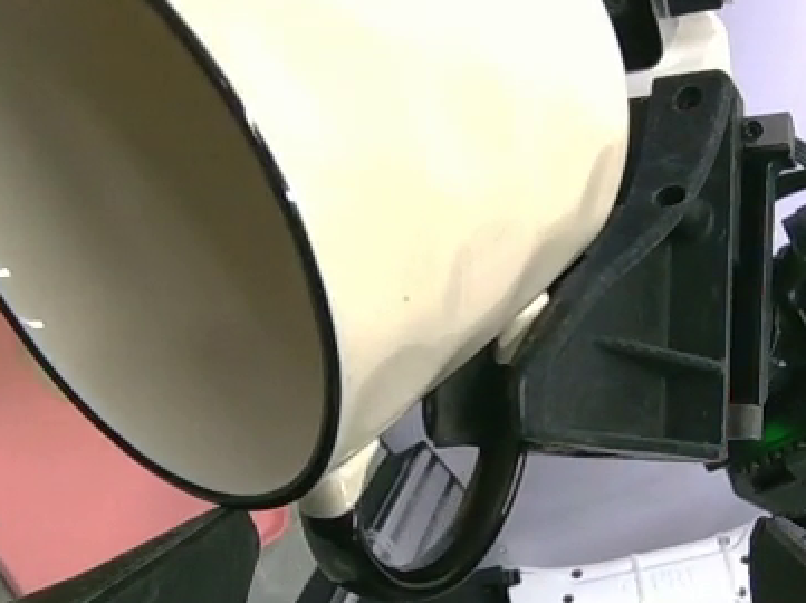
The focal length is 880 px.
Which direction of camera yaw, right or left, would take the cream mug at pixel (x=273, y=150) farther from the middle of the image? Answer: right
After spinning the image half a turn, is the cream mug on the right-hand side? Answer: yes
